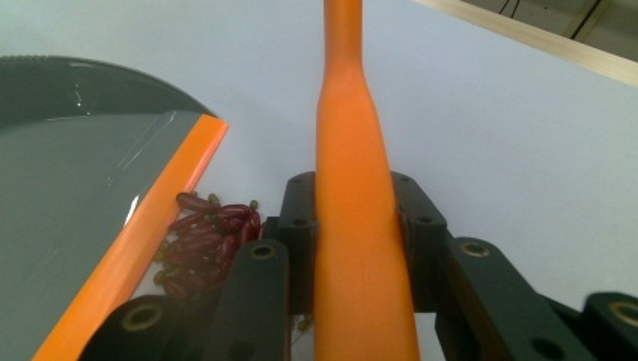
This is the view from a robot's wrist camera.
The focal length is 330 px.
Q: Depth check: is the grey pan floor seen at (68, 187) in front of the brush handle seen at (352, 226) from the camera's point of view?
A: No.
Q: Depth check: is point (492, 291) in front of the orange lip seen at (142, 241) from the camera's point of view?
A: Yes.
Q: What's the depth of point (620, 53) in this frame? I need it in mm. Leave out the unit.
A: 1077
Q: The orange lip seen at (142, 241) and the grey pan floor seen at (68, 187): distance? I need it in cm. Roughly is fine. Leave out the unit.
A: 6
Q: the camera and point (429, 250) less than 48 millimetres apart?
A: No.
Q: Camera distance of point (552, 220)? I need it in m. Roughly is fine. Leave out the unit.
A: 0.17
